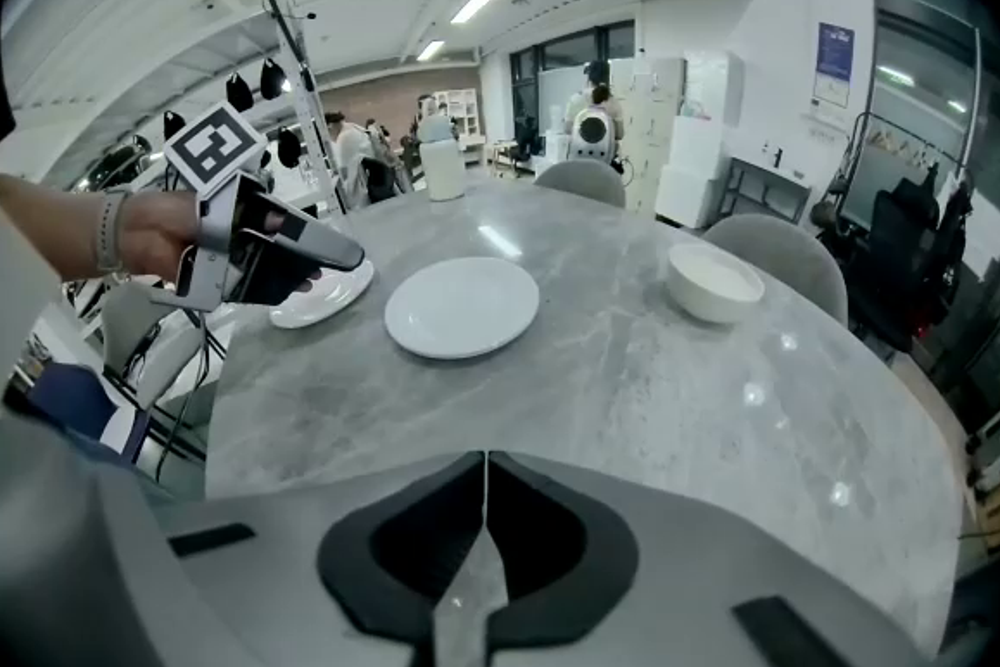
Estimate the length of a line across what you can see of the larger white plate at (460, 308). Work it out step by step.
True size: about 15.4 cm
Edges: (383, 319), (539, 297)
Size in pixels = sqrt((539 - 383)^2 + (319 - 297)^2) = 158 px
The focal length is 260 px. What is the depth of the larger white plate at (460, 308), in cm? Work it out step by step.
Distance = focal length * true size / size in pixels = 260 * 15.4 / 158 = 25.3 cm
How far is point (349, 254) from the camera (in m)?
0.223
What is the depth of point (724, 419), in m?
0.151
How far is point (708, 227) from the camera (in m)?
2.024
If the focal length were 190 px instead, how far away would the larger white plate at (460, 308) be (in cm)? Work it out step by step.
Distance = focal length * true size / size in pixels = 190 * 15.4 / 158 = 18.5 cm
